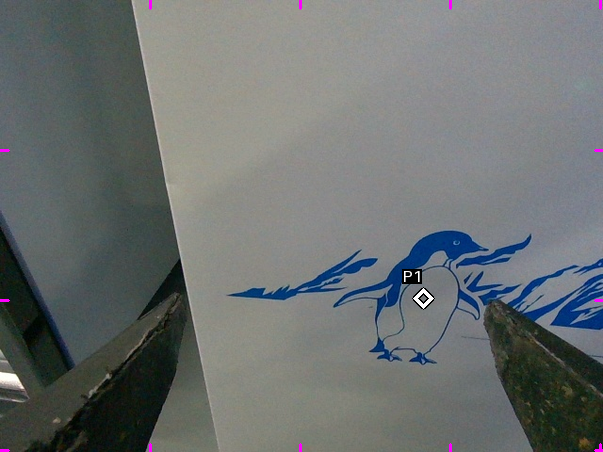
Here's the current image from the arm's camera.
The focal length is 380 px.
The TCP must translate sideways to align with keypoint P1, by 7.8 centimeters right.
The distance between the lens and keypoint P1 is 26.6 centimeters.
